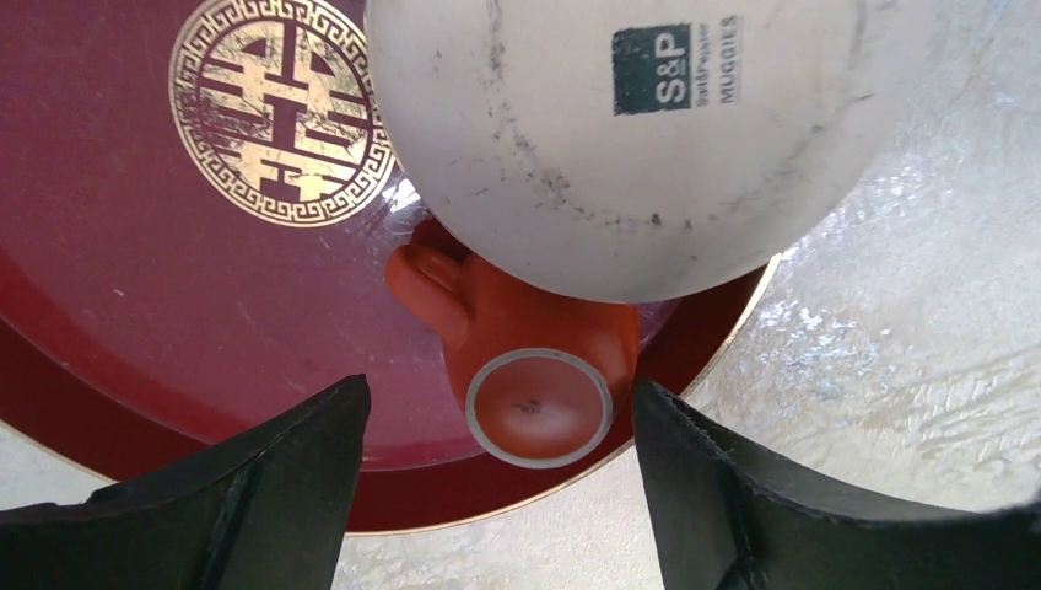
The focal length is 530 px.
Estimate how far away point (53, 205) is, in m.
0.18
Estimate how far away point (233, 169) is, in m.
0.17
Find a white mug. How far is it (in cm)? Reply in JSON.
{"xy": [626, 135], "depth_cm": 7.2}
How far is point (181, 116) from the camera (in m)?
0.16
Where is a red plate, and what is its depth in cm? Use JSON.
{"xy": [123, 307], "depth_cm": 19.2}
